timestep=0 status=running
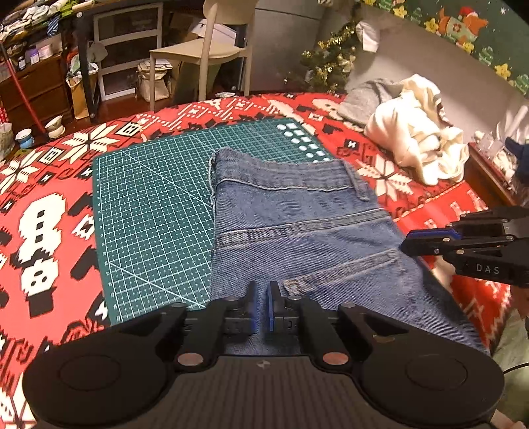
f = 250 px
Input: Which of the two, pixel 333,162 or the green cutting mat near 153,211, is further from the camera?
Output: Pixel 333,162 lies farther out.
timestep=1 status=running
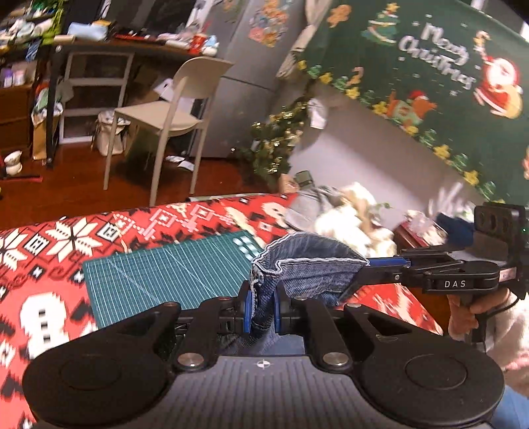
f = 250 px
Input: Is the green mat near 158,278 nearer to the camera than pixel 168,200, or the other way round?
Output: Closer: the green mat near 158,278
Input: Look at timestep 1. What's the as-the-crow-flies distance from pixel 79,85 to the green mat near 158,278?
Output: It's about 1566 mm.
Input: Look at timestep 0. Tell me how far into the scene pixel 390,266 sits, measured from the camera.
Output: Roughly 203 mm from the viewpoint.
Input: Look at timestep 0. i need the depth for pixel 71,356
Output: Somewhere near 45 mm.
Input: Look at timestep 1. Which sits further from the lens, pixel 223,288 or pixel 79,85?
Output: Pixel 79,85 is further.
